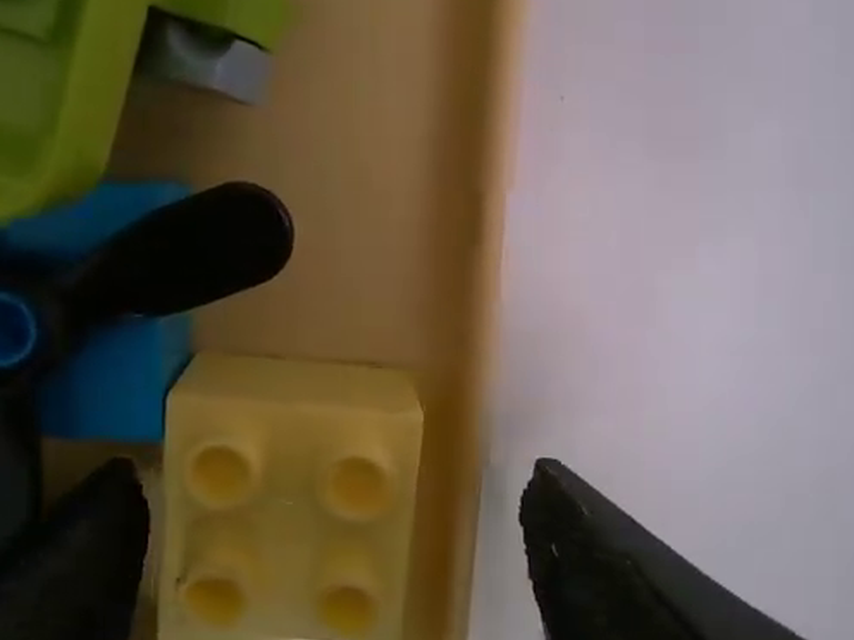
Hey, is the black propeller at x=178, y=252 at most 90 mm away from the gripper's fingertips if you measure in a straight line? Yes
The blue block at x=116, y=381 stays put; if you carried the yellow block at x=291, y=506 there, would you move it right or left across the image? Left
Should the black propeller at x=178, y=252 go down or up in the frame in order to reach the yellow block at x=291, y=506? Down
Relative to where the blue block at x=116, y=381 is in the frame, is the yellow block at x=291, y=506 up or down? Down
